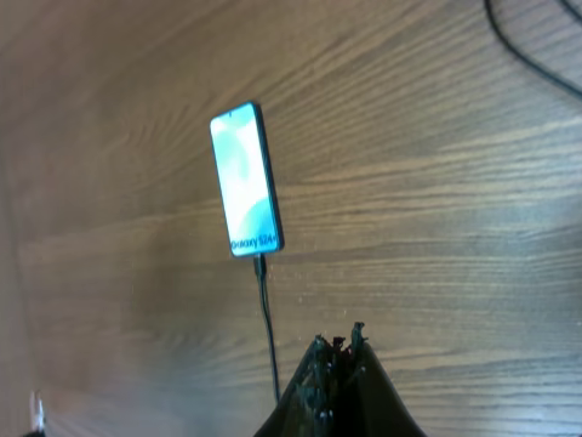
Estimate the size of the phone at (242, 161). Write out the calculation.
Actual size ≈ 15.6 cm
Edge pixels: (233, 109), (258, 253)
Size in pixels = √((258 - 233)² + (253 - 109)²) = 146 px
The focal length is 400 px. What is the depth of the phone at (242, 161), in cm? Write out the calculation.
Depth = focal length · actual size / size in pixels = 400 · 15.6 / 146 = 42.7 cm
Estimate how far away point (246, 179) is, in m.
0.421
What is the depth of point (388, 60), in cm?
33.2
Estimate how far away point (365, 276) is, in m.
0.362
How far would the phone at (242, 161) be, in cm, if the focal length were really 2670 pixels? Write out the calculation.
Depth = focal length · actual size / size in pixels = 2670 · 15.6 / 146 = 285.3 cm
